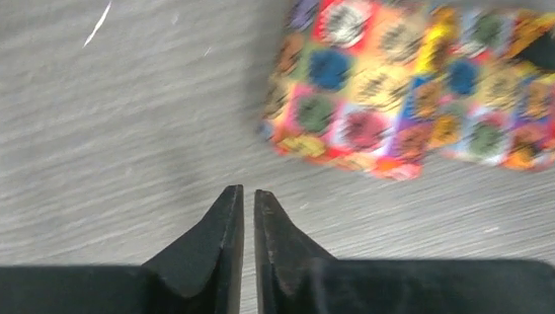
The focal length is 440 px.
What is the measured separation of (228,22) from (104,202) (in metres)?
0.118

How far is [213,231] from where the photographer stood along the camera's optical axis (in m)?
0.102

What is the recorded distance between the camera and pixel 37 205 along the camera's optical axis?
0.236 metres

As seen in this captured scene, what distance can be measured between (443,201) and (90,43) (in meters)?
0.206

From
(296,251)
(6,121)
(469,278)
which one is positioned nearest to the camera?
(469,278)

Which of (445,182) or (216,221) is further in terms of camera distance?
(445,182)

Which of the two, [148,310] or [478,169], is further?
[478,169]

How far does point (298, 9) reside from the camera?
19.0cm

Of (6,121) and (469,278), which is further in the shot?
(6,121)

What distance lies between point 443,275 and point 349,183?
0.202m

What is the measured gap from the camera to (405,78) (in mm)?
176

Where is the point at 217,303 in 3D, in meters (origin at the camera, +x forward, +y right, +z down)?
(0.076, -0.011, 0.025)

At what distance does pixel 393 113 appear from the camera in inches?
7.09

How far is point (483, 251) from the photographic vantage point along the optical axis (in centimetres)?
23.8

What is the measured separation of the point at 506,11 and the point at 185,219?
0.200m

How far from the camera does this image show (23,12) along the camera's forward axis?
0.746 feet

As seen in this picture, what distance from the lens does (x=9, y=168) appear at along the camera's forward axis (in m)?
0.235

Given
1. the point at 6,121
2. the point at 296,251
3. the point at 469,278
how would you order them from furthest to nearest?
the point at 6,121, the point at 296,251, the point at 469,278

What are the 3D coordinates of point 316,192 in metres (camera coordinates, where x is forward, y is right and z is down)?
(0.236, 0.020, 0.019)

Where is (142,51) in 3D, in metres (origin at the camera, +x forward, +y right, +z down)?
(0.229, -0.073, -0.057)

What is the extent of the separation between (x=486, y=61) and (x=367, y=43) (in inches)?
3.19

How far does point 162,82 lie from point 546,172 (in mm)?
208

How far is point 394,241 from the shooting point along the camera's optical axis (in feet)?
0.781
